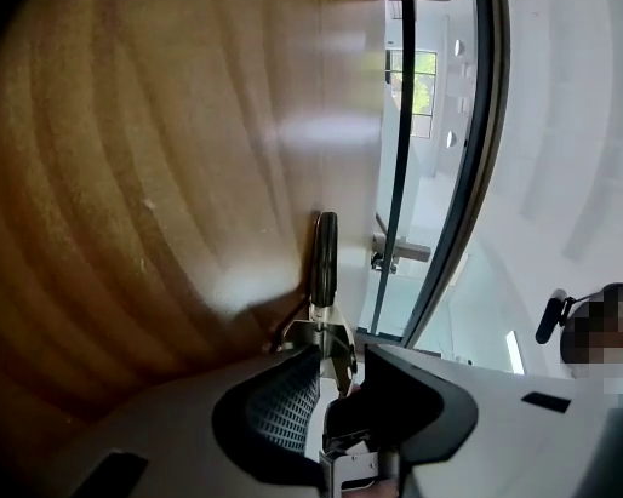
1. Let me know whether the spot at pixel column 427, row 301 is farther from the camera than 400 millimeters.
yep
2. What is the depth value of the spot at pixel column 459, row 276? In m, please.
3.021 meters
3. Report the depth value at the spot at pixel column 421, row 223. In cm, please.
294.4 centimeters
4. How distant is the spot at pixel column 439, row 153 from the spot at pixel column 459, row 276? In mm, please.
4777 millimeters
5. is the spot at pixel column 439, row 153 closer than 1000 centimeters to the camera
yep
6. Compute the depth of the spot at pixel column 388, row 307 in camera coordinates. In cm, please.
351.5 centimeters
